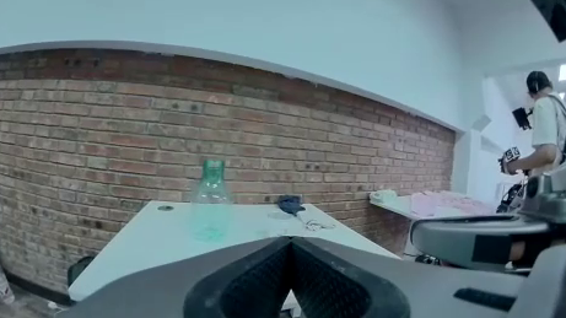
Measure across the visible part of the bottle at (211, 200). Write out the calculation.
Actual size: about 11.6 cm
Edge pixels: (190, 200), (231, 200)
Size in the image = 231 - 190 = 41 px
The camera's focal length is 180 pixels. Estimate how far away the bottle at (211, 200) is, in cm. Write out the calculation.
Distance from the camera = focal length * actual size / size in the image = 180 * 11.6 / 41 = 50.9 cm
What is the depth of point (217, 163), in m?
0.501
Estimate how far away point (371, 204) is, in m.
1.139
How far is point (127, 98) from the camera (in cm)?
64.3
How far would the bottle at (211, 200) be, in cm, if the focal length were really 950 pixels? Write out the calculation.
Distance from the camera = focal length * actual size / size in the image = 950 * 11.6 / 41 = 268.8 cm
